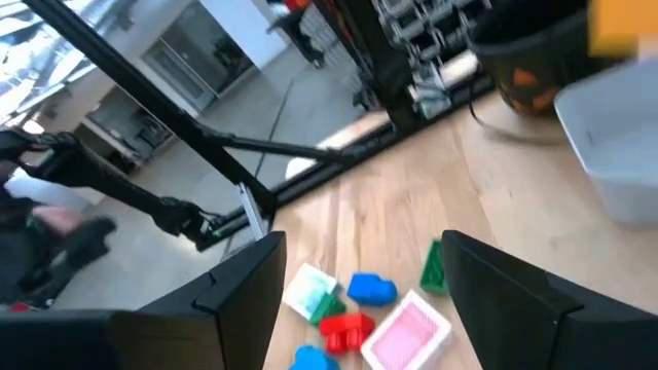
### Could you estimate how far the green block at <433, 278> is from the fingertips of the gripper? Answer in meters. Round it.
0.30 m

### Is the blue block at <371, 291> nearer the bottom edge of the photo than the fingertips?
yes

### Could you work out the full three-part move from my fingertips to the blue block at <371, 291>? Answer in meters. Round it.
0.04 m to the right / 0.21 m down / 0.24 m forward

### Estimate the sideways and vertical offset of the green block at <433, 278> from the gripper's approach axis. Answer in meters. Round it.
0.11 m to the right / 0.17 m down

